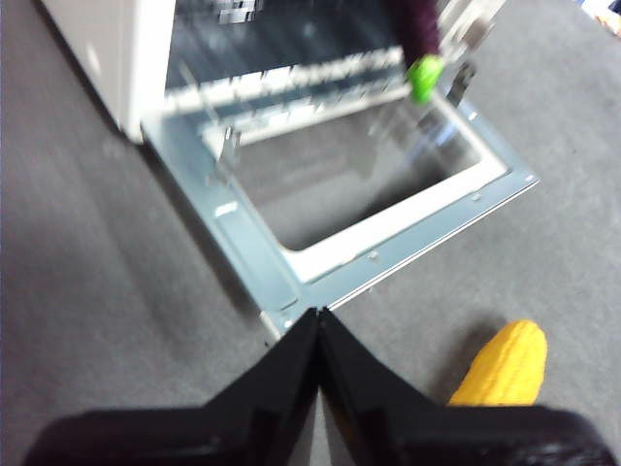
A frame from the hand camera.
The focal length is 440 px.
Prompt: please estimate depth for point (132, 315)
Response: I'd say 26.0 centimetres.

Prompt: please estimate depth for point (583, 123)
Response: I'd say 57.7 centimetres.

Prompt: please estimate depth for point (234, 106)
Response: I'd say 31.4 centimetres.

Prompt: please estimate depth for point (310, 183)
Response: I'd say 36.0 centimetres.

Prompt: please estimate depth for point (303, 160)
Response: I'd say 36.9 centimetres.

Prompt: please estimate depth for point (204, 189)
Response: I'd say 26.6 centimetres.

